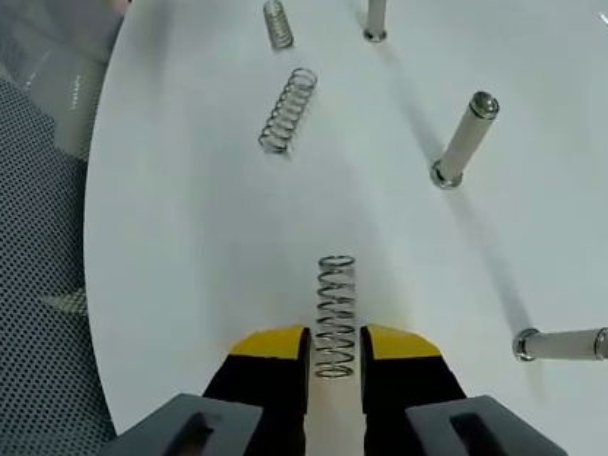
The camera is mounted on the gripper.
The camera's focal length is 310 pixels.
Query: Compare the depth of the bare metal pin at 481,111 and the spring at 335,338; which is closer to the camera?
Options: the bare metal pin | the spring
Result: the bare metal pin
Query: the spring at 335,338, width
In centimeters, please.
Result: 1.5 cm
